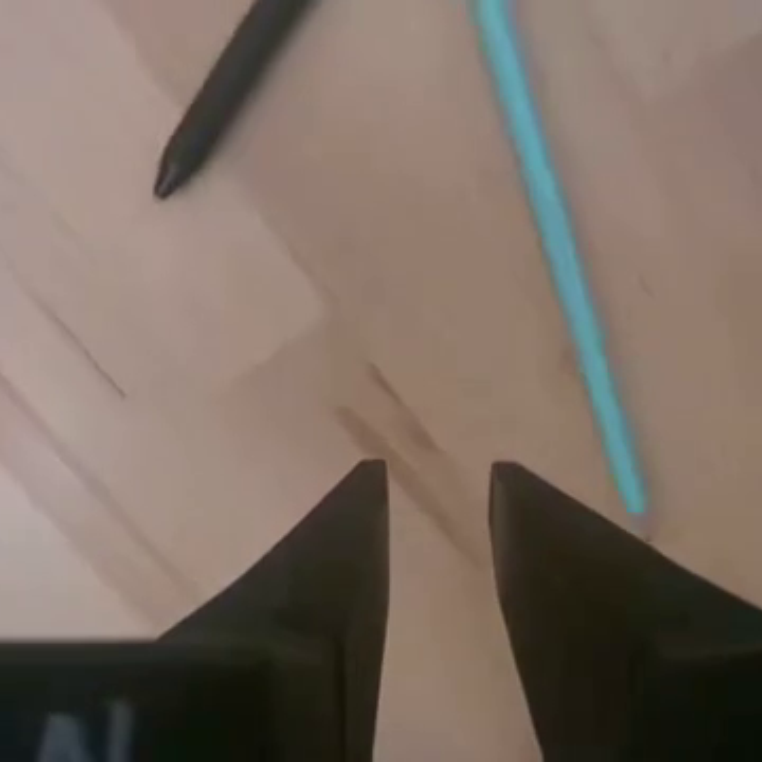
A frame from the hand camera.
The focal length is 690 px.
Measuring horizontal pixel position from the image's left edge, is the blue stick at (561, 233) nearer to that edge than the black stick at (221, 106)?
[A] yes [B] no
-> B
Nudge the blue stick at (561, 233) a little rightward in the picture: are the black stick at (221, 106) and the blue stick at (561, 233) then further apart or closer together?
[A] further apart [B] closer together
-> A
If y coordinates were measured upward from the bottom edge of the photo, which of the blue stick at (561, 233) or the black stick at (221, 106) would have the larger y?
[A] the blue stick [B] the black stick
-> B
